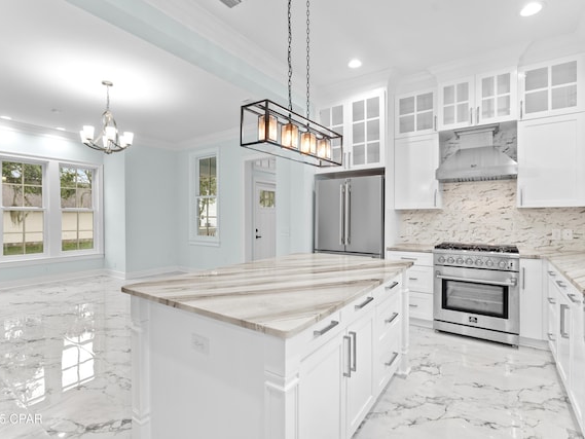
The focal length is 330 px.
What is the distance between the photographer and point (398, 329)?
2477 millimetres

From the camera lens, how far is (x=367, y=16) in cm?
284

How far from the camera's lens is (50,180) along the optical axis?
247 inches

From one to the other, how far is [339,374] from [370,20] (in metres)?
2.86

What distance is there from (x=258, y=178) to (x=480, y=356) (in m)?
4.92

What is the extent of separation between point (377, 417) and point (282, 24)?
316 centimetres

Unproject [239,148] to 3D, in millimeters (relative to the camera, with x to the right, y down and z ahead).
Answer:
(-1031, -1370, 6359)

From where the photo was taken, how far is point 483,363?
9.15 ft

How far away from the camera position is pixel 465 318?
10.9 feet

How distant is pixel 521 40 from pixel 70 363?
5123 millimetres

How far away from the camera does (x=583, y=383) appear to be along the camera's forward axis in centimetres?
177

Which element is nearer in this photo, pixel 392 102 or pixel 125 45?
pixel 125 45

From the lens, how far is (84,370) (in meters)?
2.69

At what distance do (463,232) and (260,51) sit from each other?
3.07 meters

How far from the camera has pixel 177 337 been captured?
5.14 feet

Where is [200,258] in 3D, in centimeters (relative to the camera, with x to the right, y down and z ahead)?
(-195, 83, 702)

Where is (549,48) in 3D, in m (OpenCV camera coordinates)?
(2.53, -1.68, 3.20)

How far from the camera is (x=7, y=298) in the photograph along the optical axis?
16.7ft

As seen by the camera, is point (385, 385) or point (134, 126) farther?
point (134, 126)

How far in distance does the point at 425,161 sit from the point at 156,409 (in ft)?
11.7

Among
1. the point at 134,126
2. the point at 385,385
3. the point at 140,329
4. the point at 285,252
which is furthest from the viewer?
the point at 134,126

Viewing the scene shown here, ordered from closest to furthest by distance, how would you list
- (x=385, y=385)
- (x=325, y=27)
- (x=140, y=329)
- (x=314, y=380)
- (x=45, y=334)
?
(x=314, y=380), (x=140, y=329), (x=385, y=385), (x=325, y=27), (x=45, y=334)

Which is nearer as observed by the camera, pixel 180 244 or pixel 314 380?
pixel 314 380
